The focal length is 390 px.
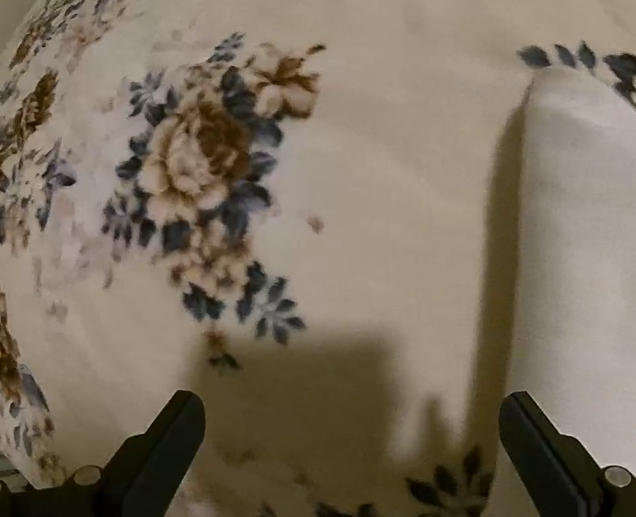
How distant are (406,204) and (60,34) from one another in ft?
1.944

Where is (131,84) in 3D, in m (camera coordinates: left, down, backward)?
(0.173, -0.161, -0.304)

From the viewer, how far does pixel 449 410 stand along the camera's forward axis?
0.542 feet

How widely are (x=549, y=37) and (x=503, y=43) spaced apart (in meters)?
0.033

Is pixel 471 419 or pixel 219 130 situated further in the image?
pixel 219 130

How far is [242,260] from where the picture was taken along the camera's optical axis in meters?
0.222

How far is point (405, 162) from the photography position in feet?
0.642

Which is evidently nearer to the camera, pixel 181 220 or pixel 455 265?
pixel 455 265

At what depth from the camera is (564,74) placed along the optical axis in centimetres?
16.5

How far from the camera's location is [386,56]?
0.707 ft

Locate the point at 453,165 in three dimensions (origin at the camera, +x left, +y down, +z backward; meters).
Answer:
(-0.069, -0.049, -0.187)

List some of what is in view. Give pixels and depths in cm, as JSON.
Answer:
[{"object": "floral blanket", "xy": [360, 182], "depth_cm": 20.2}]

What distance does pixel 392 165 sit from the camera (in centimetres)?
19.8

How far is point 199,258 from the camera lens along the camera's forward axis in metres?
0.235

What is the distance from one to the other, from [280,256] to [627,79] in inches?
9.26

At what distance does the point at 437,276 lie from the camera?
0.178m

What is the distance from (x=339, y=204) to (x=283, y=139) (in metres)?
0.059

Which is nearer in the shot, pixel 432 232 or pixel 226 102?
pixel 432 232
